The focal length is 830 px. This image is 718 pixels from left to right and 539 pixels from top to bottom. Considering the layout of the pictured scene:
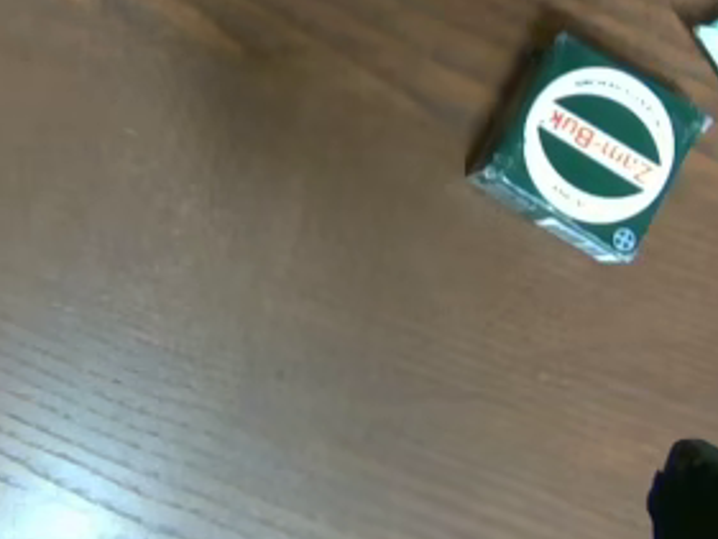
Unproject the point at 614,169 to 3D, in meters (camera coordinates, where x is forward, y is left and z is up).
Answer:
(0.312, -0.091, 0.037)

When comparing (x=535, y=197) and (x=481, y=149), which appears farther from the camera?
(x=481, y=149)

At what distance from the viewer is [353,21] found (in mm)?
320

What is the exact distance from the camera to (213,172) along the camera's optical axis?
1.020ft

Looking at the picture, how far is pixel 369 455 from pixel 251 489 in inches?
1.80

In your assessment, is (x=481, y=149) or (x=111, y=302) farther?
(x=481, y=149)

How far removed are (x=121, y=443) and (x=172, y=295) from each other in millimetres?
58

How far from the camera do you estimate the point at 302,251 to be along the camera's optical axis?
0.317 m

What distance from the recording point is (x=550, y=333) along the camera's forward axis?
33.4cm

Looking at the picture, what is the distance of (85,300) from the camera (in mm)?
304

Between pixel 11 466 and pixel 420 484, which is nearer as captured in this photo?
pixel 11 466

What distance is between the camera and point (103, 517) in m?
0.306

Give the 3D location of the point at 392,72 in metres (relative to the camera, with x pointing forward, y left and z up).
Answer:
(0.322, -0.012, 0.077)

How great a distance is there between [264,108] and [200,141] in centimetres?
2.8

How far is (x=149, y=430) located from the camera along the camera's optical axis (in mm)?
308

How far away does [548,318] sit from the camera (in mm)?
334

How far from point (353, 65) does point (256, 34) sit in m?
0.039

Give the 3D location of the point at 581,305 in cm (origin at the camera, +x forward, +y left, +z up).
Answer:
(33.6, -8.4, -1.3)

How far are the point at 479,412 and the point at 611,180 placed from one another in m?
0.099

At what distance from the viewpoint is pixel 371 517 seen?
323 mm

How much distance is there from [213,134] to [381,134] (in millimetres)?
65
